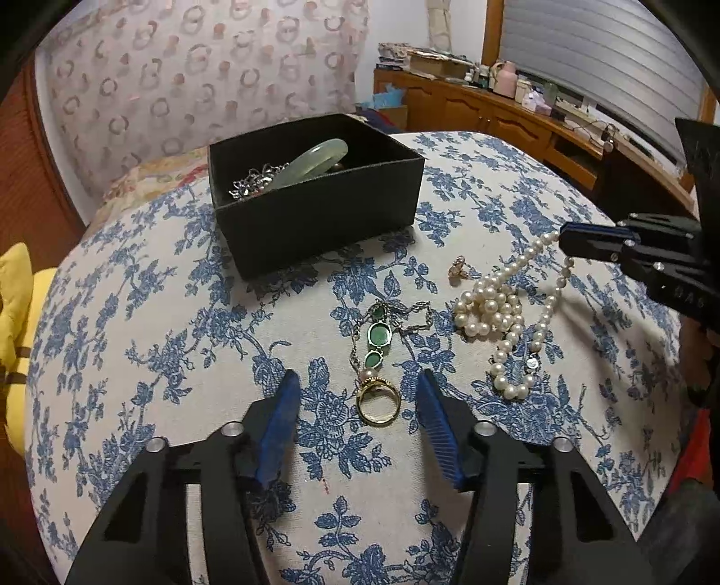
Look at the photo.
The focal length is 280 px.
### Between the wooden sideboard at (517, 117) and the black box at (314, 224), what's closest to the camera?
black box

